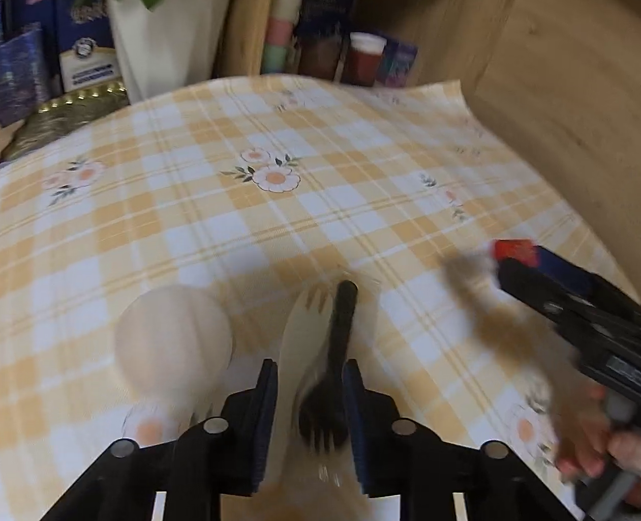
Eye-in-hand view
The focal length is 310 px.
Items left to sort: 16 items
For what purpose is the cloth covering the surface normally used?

Protecting and decorating a table

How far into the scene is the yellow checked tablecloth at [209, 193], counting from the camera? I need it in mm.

224 mm

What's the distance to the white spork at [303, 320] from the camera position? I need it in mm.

174 mm

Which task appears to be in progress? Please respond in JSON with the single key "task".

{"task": "grasping forks with a gripper"}

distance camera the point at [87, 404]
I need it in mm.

112 mm

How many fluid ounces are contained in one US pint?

One US pint contains 16 US fluid ounces.

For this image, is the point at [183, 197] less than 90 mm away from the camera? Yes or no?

no

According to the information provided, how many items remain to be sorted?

There are 16 items left to sort.

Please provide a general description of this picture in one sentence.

Black gripper jaws are positioned near utensils on a patterned tablecloth, with a hand holding another dark device at the right and various items in the background.

